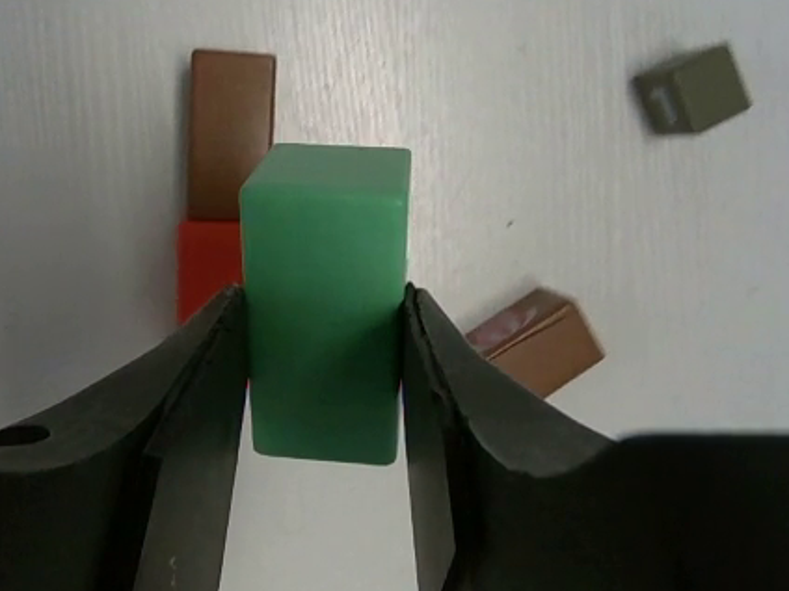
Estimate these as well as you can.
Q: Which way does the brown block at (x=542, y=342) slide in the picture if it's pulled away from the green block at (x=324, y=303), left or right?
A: right
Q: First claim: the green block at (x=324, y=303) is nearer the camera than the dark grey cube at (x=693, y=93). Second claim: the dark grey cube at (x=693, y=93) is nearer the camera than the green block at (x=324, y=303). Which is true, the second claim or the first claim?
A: the first claim
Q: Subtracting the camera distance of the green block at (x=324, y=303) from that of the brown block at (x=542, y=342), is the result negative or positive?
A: positive
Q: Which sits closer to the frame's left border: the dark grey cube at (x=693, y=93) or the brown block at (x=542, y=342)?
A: the brown block
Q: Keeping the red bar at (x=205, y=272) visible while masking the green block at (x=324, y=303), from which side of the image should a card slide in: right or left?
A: right
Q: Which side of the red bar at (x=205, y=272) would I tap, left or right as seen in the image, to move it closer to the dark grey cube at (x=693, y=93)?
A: left
